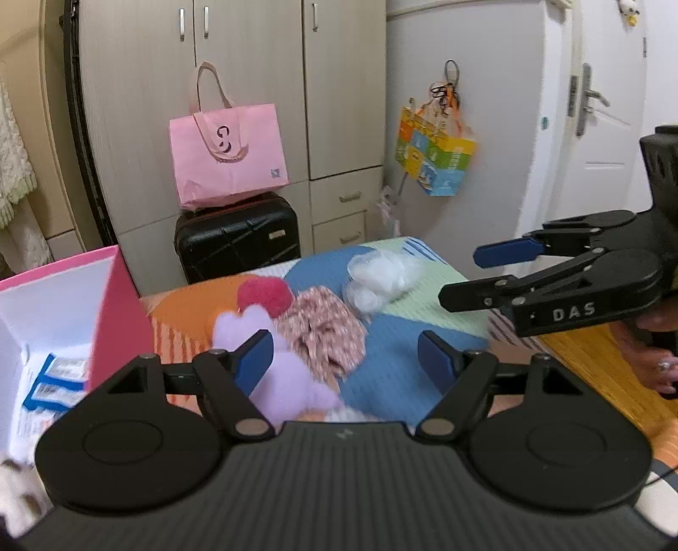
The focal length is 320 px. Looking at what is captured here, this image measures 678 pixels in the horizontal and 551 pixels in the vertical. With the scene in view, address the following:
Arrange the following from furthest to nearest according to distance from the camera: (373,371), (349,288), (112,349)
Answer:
(349,288) → (373,371) → (112,349)

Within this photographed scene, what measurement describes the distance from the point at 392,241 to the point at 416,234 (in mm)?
823

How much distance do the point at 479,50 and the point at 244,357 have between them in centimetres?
97.1

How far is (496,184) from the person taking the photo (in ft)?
2.679

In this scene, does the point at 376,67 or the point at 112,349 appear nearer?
the point at 112,349

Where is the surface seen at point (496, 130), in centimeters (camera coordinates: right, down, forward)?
(43.0, -36.5, 75.5)

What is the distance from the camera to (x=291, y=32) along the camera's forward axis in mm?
812

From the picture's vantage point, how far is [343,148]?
1.142 meters

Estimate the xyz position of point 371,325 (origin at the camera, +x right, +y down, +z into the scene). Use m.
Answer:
(0.030, 0.065, 0.319)

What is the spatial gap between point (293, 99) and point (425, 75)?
18.21 inches

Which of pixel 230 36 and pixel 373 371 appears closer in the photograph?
pixel 373 371

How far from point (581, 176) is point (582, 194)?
9.1 centimetres

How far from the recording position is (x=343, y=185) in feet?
4.021

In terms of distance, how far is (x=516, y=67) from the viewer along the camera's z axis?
61.9cm

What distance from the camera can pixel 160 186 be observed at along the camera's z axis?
0.840 metres

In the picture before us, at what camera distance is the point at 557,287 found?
126 millimetres

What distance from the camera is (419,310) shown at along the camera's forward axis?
33.5 cm

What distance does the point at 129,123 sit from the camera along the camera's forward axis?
27.33 inches

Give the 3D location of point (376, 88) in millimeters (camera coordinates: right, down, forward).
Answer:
(132, -664, 1080)

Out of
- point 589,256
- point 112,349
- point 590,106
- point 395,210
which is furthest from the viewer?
point 395,210

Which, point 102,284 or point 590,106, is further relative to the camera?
point 590,106

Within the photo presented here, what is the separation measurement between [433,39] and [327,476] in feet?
3.786

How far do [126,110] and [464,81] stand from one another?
3.279ft
